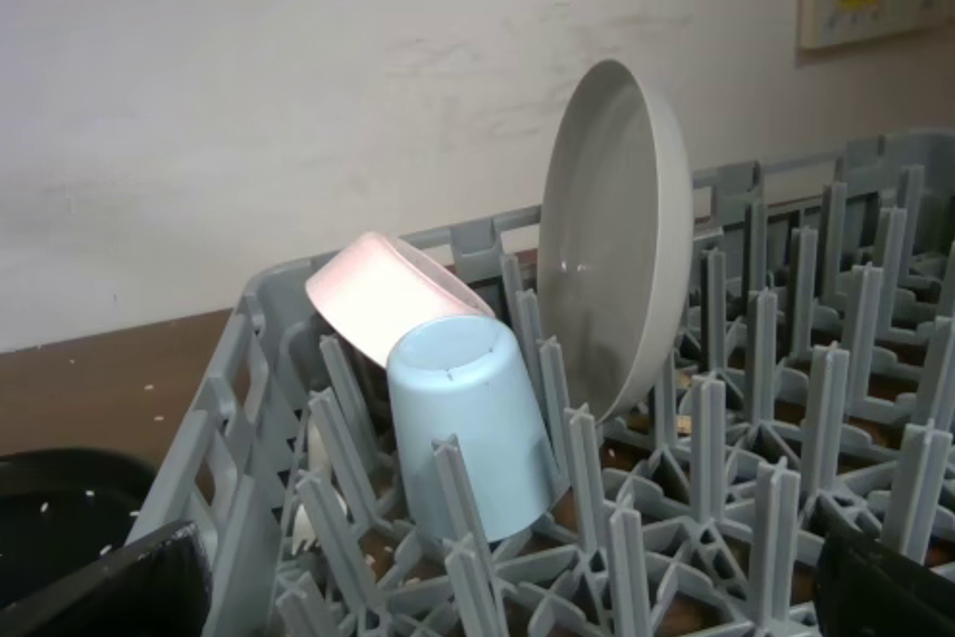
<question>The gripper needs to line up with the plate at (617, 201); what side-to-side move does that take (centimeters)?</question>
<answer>Close to 5.8 centimeters right.</answer>
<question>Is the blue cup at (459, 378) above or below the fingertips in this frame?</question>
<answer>The blue cup at (459, 378) appears above the fingertips in the frame.</answer>
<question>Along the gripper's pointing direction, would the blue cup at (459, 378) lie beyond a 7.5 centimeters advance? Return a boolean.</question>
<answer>true</answer>
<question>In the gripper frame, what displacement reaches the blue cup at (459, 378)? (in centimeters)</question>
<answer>It's 1.9 centimeters left, 5.2 centimeters down and 14.9 centimeters forward in the gripper's frame.</answer>
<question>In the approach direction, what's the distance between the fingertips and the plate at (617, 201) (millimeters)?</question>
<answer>253 millimeters more.</answer>
